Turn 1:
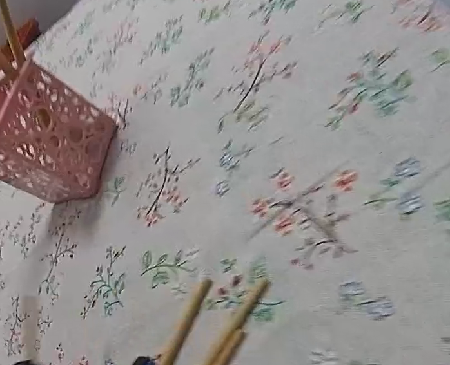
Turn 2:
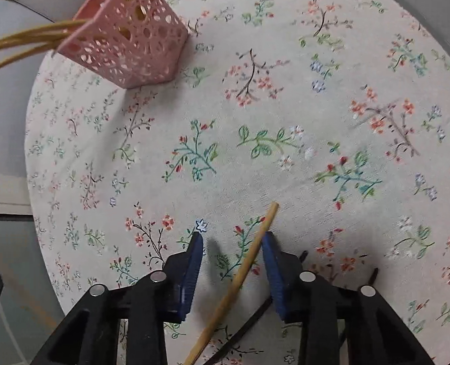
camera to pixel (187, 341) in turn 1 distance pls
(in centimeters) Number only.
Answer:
19.6
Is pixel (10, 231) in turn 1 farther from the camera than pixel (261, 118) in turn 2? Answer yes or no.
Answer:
Yes.
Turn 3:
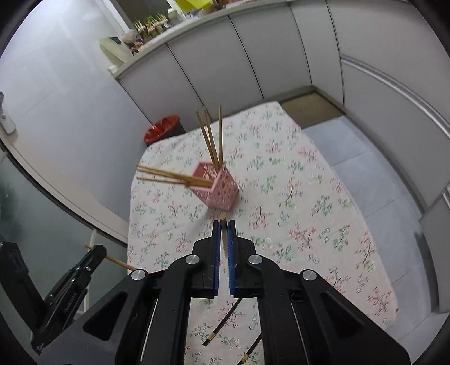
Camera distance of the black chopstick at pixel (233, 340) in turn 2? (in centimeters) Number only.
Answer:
12.3
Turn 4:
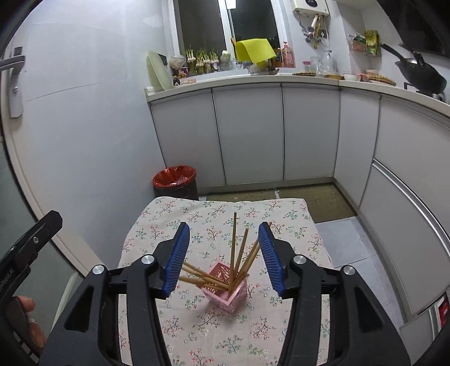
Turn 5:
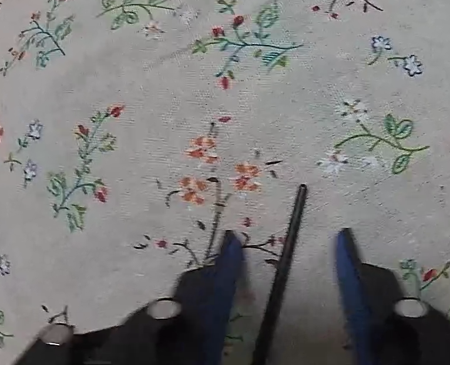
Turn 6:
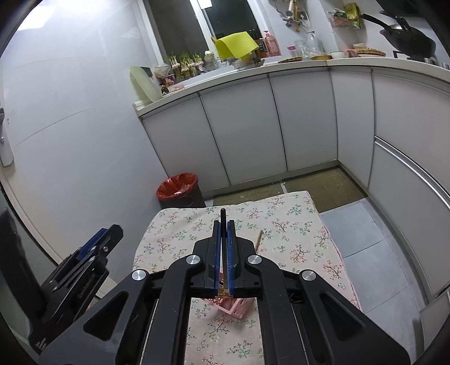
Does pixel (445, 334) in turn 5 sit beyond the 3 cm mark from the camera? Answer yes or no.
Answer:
Yes.
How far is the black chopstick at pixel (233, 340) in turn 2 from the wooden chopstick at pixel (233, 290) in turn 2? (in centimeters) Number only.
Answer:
4.6
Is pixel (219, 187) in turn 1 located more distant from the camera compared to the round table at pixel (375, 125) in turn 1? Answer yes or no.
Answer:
Yes.
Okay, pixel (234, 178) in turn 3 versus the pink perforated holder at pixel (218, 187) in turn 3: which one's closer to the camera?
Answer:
pink perforated holder at pixel (218, 187) in turn 3
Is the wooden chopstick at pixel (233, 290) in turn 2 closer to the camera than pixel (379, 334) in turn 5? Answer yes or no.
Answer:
No.
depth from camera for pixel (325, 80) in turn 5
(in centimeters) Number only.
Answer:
13.0
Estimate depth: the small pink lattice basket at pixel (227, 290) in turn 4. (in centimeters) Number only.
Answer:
32.5
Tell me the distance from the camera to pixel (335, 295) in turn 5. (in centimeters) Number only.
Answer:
12.1
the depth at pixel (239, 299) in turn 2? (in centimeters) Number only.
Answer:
12.7
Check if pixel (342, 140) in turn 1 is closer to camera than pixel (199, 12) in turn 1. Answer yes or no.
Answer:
Yes.
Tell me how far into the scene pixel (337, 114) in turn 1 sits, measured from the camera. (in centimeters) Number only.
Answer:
20.4
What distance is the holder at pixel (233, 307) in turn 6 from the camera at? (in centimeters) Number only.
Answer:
25.8
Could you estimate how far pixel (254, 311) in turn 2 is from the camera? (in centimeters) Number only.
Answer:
12.1
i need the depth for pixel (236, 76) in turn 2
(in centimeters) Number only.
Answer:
14.8
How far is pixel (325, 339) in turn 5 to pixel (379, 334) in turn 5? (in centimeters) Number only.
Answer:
5.3
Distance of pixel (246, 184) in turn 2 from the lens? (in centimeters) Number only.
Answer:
13.5
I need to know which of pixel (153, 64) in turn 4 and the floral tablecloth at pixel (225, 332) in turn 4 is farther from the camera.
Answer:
pixel (153, 64) in turn 4
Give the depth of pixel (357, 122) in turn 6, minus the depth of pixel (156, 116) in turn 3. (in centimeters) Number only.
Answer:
-41.9
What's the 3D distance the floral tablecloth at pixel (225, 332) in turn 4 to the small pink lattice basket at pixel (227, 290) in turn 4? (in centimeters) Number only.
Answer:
10.6
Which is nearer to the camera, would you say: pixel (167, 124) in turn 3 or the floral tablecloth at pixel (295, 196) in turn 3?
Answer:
floral tablecloth at pixel (295, 196) in turn 3
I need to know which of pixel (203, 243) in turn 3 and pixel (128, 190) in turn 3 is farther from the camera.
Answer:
pixel (128, 190) in turn 3
